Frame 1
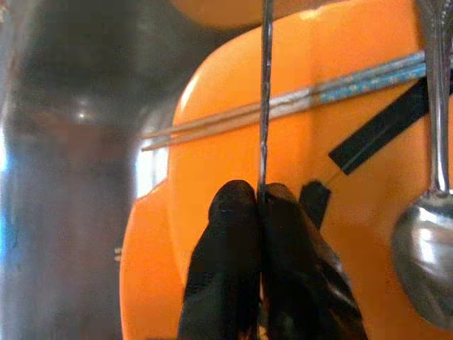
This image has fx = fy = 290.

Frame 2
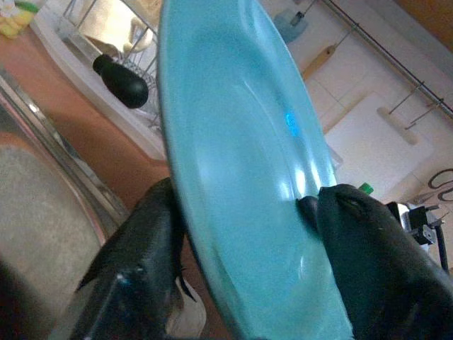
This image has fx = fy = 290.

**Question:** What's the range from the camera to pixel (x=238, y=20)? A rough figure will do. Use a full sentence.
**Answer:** The range from the camera to pixel (x=238, y=20) is 17 cm.

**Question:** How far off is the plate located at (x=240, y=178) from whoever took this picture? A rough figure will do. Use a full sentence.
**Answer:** The camera is separated from the plate located at (x=240, y=178) by 15 cm.

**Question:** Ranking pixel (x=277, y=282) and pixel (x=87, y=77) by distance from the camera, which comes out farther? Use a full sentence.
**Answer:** Between pixel (x=277, y=282) and pixel (x=87, y=77), the more distant from the lens is pixel (x=87, y=77).

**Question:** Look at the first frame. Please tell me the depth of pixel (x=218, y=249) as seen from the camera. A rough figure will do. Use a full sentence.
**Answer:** The photo places pixel (x=218, y=249) at a depth of 6 cm.

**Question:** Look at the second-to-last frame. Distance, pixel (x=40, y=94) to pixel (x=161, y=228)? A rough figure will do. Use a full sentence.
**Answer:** A straight line from pixel (x=40, y=94) to pixel (x=161, y=228) would be 16 cm long.

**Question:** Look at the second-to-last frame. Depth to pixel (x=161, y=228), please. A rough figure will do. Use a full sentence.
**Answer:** From where the picture was taken, pixel (x=161, y=228) is about 24 cm away.

